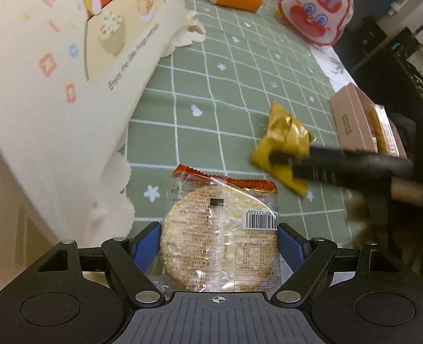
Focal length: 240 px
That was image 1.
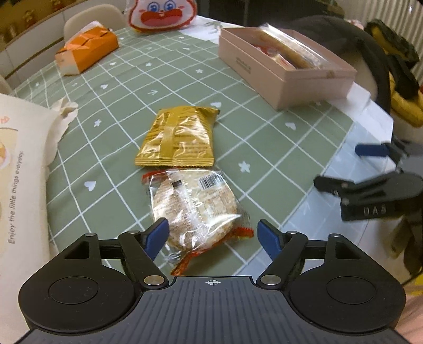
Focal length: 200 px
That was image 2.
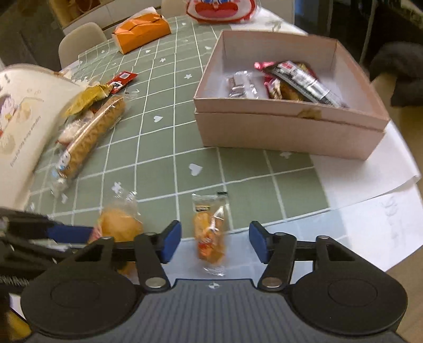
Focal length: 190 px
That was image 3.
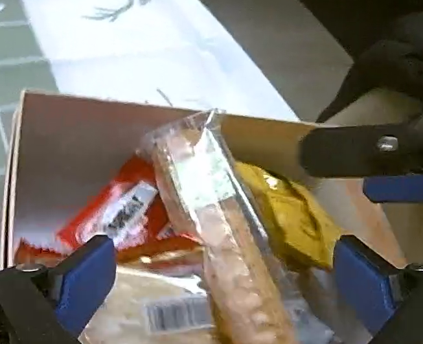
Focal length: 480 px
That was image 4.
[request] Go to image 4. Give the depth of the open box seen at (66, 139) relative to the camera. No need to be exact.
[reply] roughly 10 inches
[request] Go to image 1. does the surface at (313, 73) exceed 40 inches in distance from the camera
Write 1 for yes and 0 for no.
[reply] 0
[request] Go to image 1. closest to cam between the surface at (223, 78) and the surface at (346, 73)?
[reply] the surface at (223, 78)
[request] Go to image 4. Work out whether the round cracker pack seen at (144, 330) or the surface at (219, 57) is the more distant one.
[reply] the surface at (219, 57)
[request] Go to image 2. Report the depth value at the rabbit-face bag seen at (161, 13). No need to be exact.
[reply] roughly 17 inches
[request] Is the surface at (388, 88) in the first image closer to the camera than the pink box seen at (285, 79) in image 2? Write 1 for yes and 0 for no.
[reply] 0
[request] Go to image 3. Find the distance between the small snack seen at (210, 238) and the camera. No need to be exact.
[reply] roughly 6 inches
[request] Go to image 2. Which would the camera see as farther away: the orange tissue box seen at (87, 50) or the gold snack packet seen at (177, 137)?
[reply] the orange tissue box
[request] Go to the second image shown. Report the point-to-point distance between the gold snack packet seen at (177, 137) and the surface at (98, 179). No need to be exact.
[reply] roughly 4 inches
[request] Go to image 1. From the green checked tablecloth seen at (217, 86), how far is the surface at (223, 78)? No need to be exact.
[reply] roughly 1 inch
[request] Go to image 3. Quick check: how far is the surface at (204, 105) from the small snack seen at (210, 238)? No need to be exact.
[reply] roughly 5 inches
